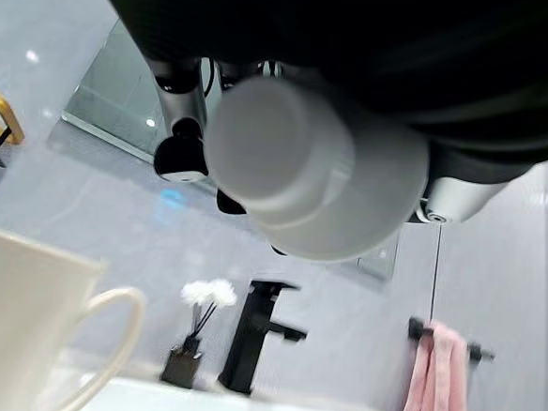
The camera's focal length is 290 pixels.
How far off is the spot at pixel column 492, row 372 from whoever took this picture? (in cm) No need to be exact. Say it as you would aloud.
ninety-three centimetres
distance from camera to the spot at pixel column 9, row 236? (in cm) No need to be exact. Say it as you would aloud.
thirteen centimetres
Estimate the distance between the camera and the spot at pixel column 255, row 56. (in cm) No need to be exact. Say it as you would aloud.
seven centimetres
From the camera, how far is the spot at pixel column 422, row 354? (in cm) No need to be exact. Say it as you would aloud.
seventy-one centimetres
